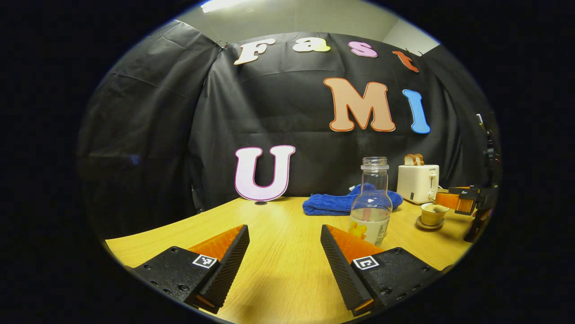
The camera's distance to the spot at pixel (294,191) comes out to 641 mm.
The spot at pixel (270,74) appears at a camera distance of 604 mm.
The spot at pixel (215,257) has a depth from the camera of 74 mm.
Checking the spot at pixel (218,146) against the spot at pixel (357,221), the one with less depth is the spot at pixel (357,221).
